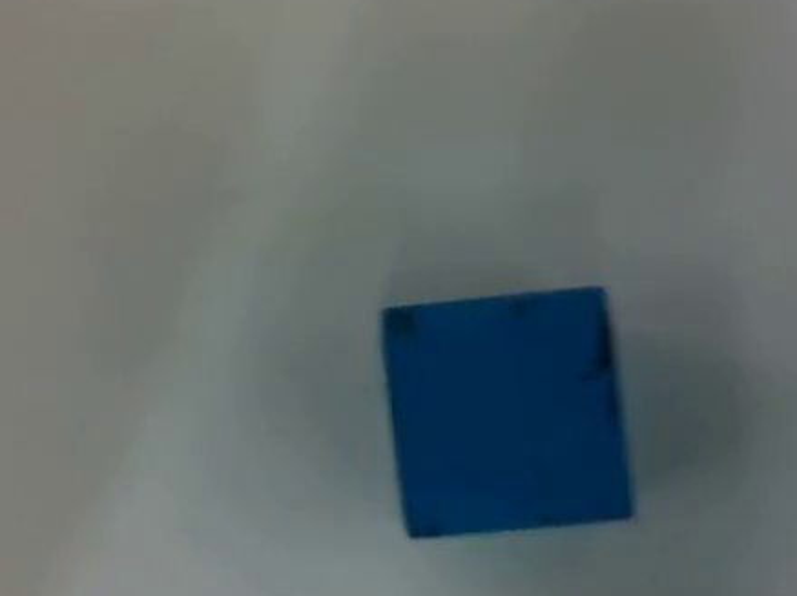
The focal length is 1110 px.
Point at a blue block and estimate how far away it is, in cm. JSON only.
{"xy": [506, 414], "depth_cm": 23.2}
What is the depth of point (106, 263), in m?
0.29
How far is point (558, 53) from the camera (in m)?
0.29
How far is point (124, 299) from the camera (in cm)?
28.5
